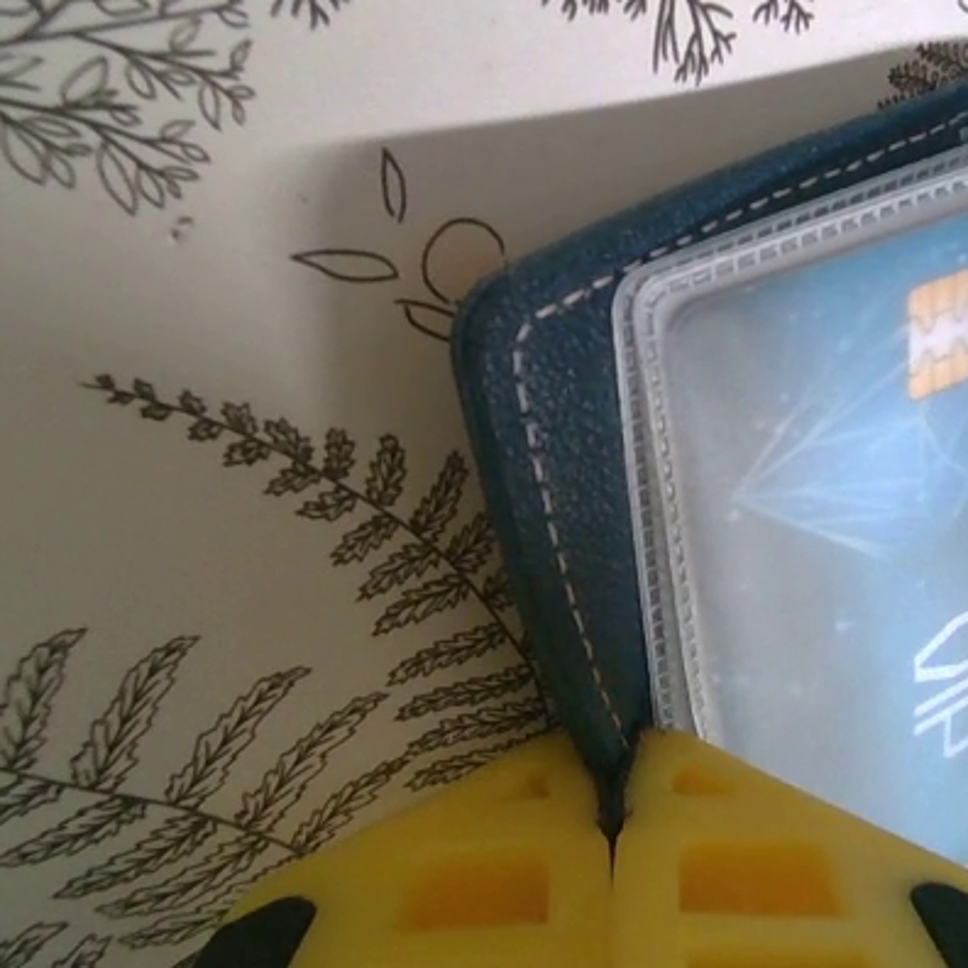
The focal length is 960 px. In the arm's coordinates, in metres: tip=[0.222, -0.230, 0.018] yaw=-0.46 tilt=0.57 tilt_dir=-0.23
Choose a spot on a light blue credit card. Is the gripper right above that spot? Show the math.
Light blue credit card: at (903, 507)
Spot straight below the gripper: (577, 748)
Offset right in the picture ≈ 0.030 m
Offset up in the picture ≈ 0.026 m
Picture right, in the arm's axes = (cos(yaw), sin(yaw)) = (cos(-0.46), sin(-0.46)) = (0.896, -0.444)
Picture up, in the arm's axes = (-sin(yaw), cos(yaw)) = (0.444, 0.896)
Move = offset right × picture right + offset up × picture up = 0.030 × (0.896, -0.444) + 0.026 × (0.444, 0.896) = (0.038, 0.010) m
New position = tip + move = (0.222, -0.230) + (0.038, 0.010) = (0.260, -0.220) m
Length of the move = √(0.038² + 0.010²) = 0.039 m
Lined up (within 0.02 m)? 0.039 ≥ 0.02, so no
